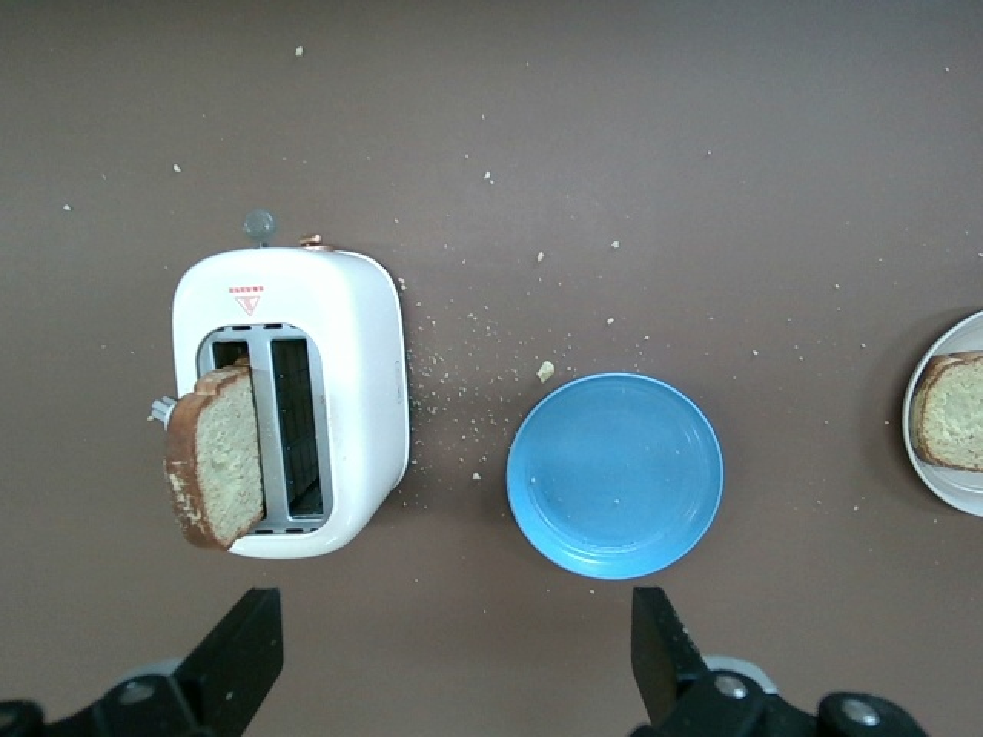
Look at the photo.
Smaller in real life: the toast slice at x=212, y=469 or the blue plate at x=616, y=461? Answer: The toast slice.
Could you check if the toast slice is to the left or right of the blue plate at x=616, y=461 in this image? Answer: Left.
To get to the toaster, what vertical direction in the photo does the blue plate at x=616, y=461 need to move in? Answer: Up.
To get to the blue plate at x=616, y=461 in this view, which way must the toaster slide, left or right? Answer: Right.
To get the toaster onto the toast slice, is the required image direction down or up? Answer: Down.
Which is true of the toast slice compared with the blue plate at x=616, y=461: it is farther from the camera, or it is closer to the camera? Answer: Closer.
